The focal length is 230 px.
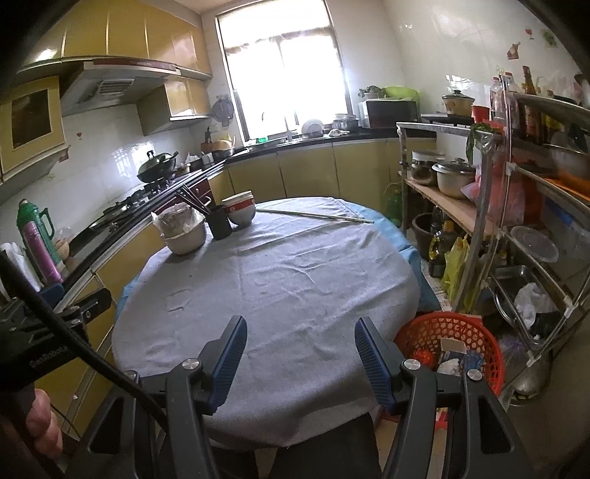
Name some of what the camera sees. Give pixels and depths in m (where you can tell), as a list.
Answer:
- metal rack (505, 178)
- round table (280, 280): 0.504 m
- red mesh basket (435, 328)

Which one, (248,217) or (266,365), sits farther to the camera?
(248,217)

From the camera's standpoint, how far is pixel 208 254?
68.4 centimetres

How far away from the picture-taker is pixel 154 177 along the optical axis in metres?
1.190

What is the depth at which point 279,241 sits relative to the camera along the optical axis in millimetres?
651

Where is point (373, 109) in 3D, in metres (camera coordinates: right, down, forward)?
(0.598, -1.198, 1.445)

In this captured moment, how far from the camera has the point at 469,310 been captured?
625 millimetres

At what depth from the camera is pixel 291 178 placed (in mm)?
1694

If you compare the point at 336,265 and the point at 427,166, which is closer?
the point at 336,265

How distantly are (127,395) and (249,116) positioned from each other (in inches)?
97.78

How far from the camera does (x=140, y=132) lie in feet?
4.181

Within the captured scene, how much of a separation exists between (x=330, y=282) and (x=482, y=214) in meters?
0.473

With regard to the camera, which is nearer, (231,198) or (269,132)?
(231,198)

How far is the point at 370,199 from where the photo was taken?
67.86 inches

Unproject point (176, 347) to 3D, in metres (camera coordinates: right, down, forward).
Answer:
(-0.244, 0.175, 0.384)

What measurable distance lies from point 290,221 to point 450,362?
62.5 cm

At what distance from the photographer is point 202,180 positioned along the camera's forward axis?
130.9 centimetres

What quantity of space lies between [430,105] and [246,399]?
80.49 inches
